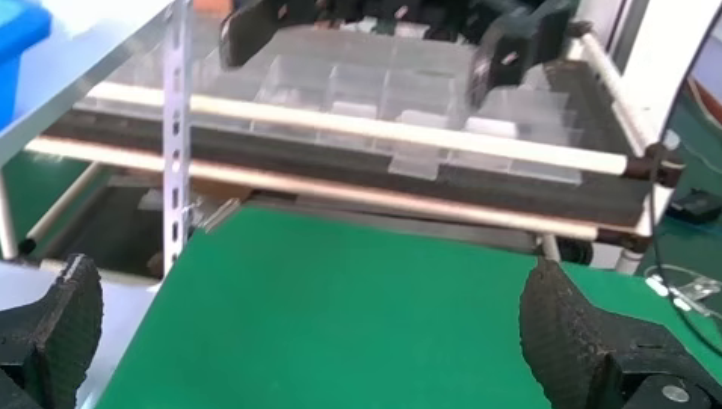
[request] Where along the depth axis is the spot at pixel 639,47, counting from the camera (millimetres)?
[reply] Depth: 1723 mm.
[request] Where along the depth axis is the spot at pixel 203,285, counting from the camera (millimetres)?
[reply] Depth: 678 mm.
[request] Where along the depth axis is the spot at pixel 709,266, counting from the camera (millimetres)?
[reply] Depth: 2384 mm.
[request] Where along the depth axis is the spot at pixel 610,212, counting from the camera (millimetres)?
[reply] Depth: 1004 mm.
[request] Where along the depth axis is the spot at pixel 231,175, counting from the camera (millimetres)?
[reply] Depth: 1022 mm.
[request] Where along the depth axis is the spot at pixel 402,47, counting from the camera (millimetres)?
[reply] Depth: 1362 mm.
